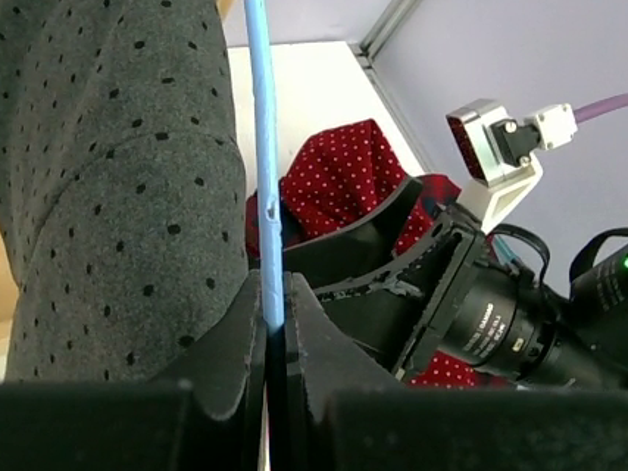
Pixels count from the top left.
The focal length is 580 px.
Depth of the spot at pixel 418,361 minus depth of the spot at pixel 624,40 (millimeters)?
-468
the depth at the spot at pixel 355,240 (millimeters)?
367
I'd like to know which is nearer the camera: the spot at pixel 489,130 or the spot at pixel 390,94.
spot at pixel 489,130
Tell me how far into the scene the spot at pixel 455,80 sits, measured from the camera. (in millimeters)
962
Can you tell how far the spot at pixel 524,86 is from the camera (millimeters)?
867
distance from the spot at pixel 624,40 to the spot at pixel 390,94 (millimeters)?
411
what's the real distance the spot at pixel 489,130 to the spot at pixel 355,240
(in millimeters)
113
